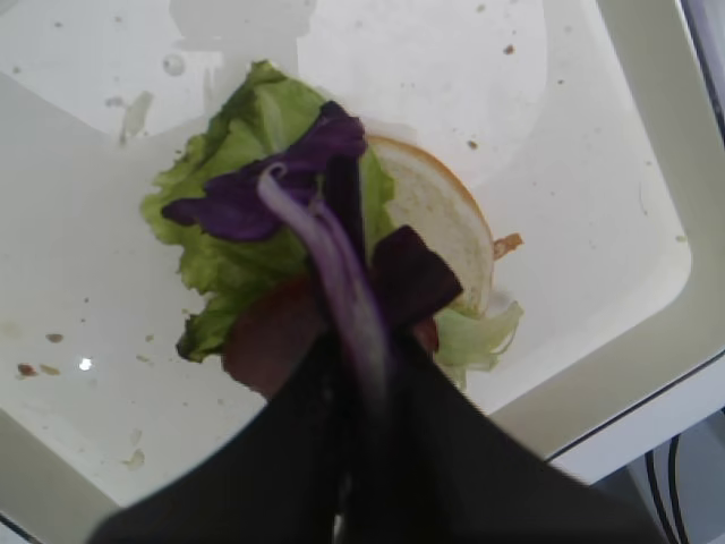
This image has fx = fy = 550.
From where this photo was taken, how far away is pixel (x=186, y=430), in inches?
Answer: 8.0 inches
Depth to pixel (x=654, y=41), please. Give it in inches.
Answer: 6.5 inches
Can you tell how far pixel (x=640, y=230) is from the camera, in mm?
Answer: 202 millimeters
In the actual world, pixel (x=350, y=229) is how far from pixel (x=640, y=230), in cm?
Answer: 13.6 centimeters
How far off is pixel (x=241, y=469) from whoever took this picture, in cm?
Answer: 6.8 centimeters
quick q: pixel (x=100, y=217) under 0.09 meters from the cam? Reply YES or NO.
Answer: NO
